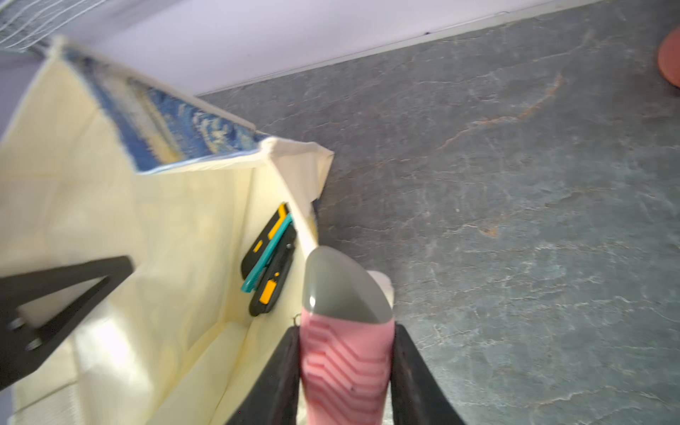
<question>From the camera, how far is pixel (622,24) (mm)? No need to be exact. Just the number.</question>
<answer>314</answer>
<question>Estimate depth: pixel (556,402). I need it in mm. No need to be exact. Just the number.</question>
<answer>255</answer>
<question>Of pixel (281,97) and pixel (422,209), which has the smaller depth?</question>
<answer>pixel (422,209)</answer>
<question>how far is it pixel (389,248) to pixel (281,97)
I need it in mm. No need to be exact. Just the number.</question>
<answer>365</answer>
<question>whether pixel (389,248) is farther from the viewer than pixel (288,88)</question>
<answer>no</answer>
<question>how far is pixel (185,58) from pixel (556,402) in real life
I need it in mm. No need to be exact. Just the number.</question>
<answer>800</answer>
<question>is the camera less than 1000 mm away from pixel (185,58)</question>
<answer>yes</answer>
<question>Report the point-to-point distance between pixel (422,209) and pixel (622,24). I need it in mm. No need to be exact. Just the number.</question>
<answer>344</answer>
